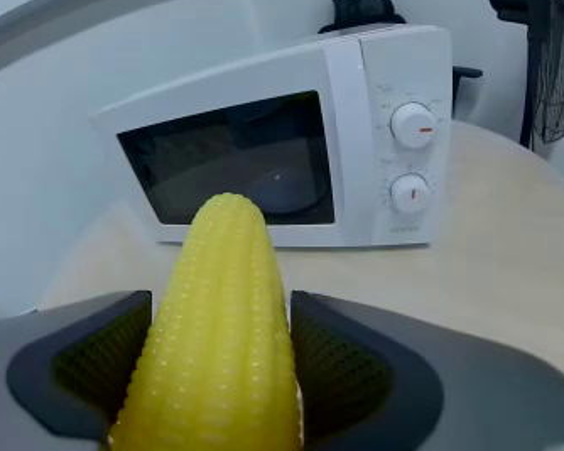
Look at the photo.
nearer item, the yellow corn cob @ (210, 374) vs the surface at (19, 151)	the yellow corn cob @ (210, 374)
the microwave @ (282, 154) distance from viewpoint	27 cm
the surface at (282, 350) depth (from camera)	8 cm
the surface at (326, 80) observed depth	21 cm
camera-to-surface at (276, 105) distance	23 cm
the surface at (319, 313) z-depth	8 cm
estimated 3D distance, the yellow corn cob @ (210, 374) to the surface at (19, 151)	137 cm
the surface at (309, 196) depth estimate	31 cm
